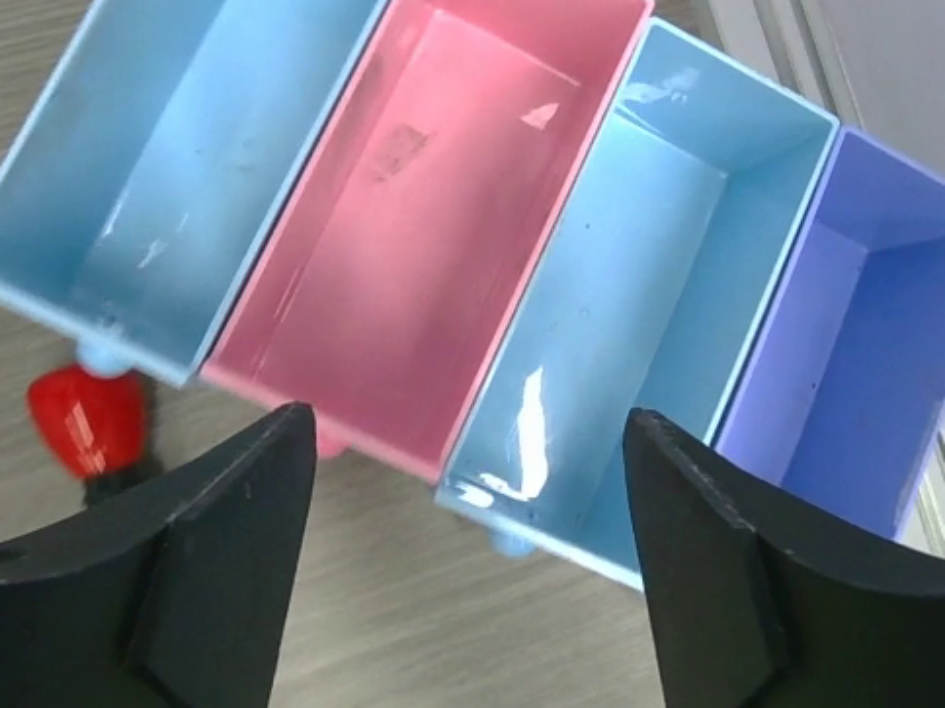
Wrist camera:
<question>Compute the distance between the fingertips and the pink bin located at x=383, y=289. Give it in millimeters. Return JSON.</question>
<answer>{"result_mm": 151}</answer>
<question>Which way, and how far, should the hand shift sideways to be centered on the light-blue bin located at x=657, y=277? Give it in millimeters. Return JSON. Count left as positive.</question>
<answer>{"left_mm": -75}</answer>
<question>How deep is the light-blue bin located at x=657, y=277 relative to the fingertips, in the gripper's pointing direction? Give it in millimeters. Return JSON.</question>
<answer>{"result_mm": 138}</answer>
